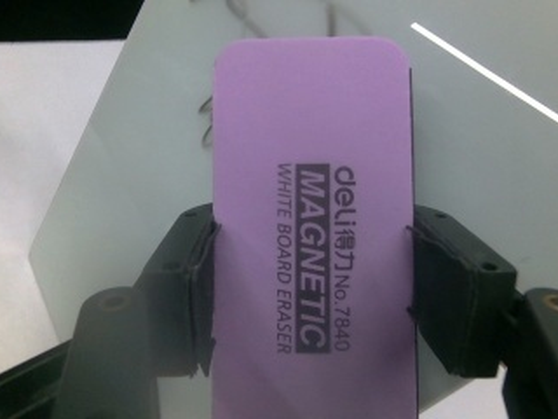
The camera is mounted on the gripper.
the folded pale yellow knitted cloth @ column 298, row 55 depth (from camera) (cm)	Not in this picture.
eraser pixel	column 313, row 217
can see the board	Y.
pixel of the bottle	Not in frame.
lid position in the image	No lid in this image.
